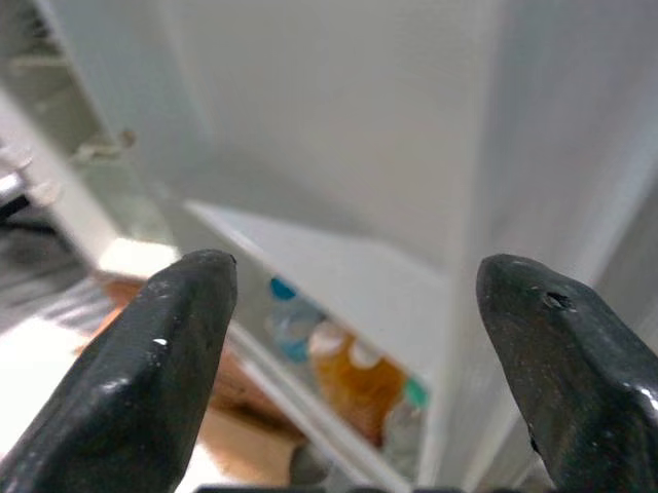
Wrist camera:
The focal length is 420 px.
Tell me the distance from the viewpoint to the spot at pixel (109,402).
5.5 cm
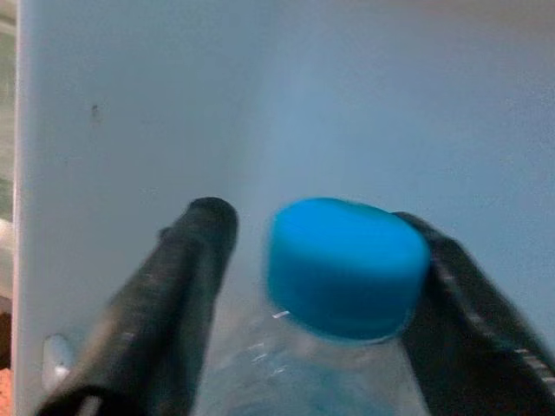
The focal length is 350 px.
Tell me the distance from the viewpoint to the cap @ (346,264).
6.6 cm
